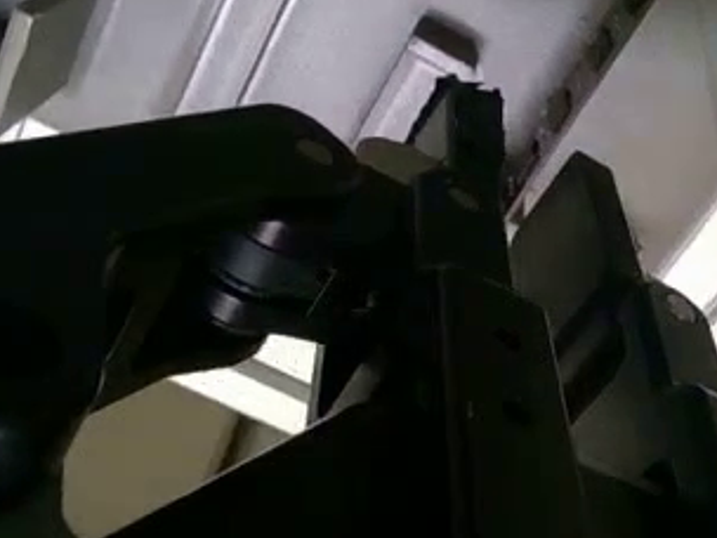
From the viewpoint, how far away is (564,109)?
0.223m

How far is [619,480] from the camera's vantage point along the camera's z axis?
0.090 m

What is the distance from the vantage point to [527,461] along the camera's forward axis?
7.6cm

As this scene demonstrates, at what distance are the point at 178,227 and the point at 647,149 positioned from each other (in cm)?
16.7

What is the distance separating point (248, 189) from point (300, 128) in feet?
0.053

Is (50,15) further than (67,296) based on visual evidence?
Yes

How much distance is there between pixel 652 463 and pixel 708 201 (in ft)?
0.526

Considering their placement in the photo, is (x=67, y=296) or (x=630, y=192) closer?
(x=67, y=296)

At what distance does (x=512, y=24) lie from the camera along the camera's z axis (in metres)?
0.219

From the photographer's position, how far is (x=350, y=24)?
8.85 inches

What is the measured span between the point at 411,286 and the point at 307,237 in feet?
0.045

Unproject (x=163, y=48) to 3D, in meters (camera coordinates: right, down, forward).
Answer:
(-0.047, -0.055, 0.235)

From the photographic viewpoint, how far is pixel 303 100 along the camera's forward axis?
0.236 metres

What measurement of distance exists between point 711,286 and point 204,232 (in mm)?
198

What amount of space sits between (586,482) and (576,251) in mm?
50

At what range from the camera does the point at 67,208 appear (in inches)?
3.36

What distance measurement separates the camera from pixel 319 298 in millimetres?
110

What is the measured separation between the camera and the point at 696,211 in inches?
9.36

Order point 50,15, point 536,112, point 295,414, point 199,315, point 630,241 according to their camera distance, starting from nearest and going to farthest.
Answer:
point 199,315 → point 630,241 → point 50,15 → point 536,112 → point 295,414

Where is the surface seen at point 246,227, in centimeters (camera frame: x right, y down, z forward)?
(-1.1, -0.4, 10.0)

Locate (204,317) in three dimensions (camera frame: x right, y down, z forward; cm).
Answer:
(-1.6, 0.5, 10.3)

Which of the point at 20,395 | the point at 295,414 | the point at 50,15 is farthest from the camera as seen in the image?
the point at 295,414

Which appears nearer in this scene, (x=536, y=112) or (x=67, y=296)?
(x=67, y=296)
